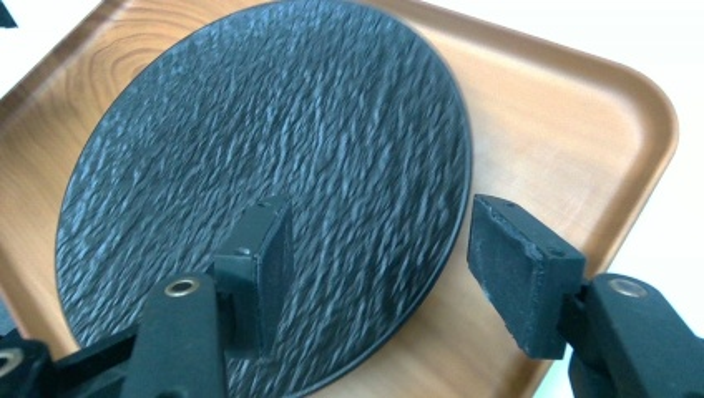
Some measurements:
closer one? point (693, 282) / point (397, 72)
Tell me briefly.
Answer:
I'd say point (693, 282).
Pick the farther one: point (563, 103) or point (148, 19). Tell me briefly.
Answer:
Farther: point (148, 19)
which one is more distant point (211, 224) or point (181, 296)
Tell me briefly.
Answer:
Point (211, 224), by depth.
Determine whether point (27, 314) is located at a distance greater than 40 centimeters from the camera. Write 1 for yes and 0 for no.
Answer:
0
